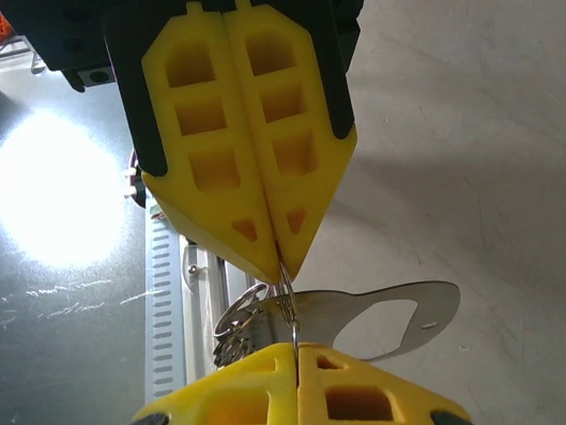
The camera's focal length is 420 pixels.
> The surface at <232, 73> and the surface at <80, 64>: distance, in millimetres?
57 mm
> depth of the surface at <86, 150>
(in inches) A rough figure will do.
22 in
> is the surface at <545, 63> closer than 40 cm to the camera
no
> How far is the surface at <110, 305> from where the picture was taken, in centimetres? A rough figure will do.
45 cm
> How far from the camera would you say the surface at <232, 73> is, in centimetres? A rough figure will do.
9 cm
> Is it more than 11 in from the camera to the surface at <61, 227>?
yes
